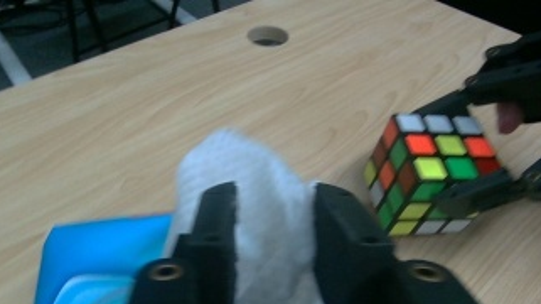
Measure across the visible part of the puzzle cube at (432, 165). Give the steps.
Physical span ≈ 7.8 cm
Edges: (432, 115), (432, 233)
Span in pixels = 233 - 115 = 118 px
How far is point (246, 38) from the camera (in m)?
0.44
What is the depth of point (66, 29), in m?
1.63
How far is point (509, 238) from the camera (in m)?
0.26
